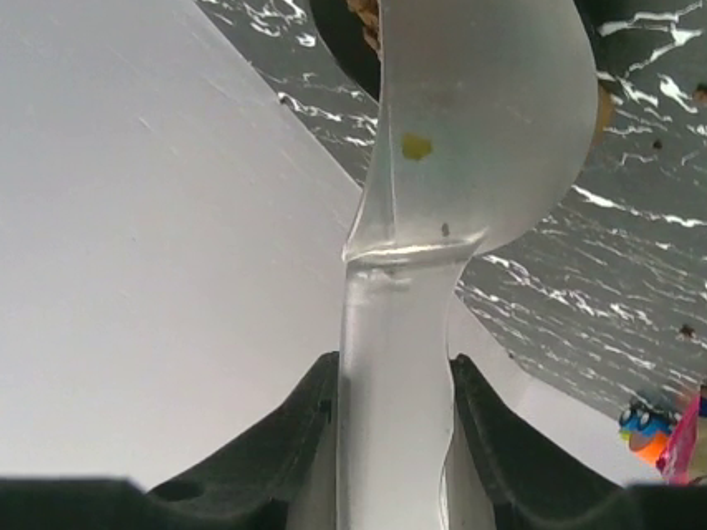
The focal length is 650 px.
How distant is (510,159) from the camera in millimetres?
136

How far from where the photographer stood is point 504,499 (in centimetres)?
6.8

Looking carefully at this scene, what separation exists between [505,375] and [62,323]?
2.483 feet

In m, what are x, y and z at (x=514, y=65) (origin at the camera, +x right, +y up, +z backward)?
(0.034, 0.042, -0.136)

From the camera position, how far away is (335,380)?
0.13 meters

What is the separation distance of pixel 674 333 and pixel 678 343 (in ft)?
0.07

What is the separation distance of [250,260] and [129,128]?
18.8 centimetres

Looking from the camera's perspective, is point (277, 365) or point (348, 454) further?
point (277, 365)

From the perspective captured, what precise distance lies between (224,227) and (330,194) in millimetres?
131

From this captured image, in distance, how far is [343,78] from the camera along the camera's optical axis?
1.638ft

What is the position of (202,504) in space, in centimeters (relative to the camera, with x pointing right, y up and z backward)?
(-1.6, -2.5, -6.9)

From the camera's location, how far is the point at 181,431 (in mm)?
717

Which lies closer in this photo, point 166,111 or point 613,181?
point 613,181

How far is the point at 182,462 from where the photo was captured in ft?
2.41

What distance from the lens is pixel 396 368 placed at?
131 millimetres

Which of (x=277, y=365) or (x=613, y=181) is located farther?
(x=277, y=365)

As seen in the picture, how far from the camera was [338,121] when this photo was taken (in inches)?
23.23
